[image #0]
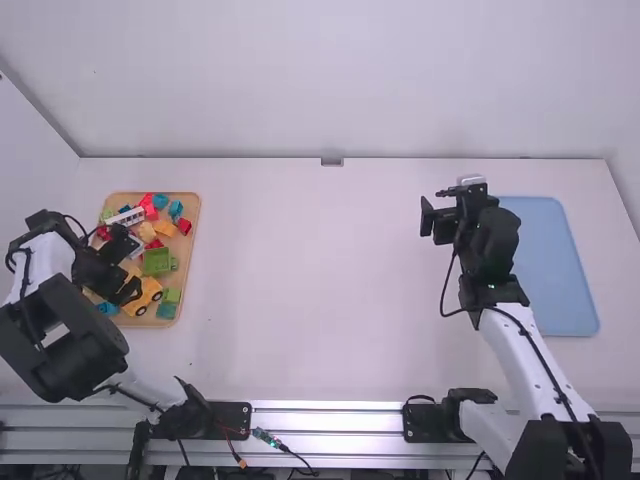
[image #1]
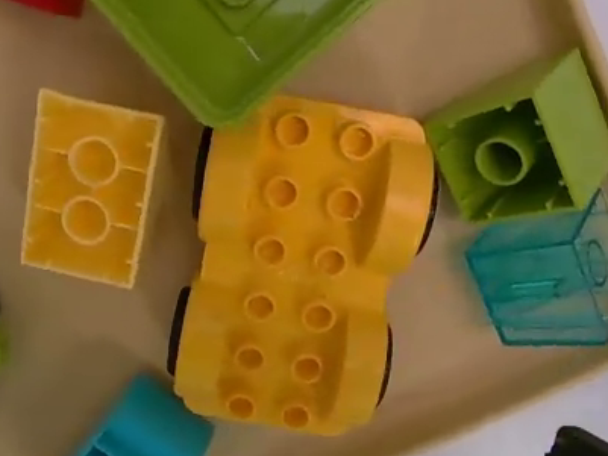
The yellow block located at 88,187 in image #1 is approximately 3.2 cm in width.
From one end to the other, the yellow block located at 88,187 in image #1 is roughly 4.7 cm.
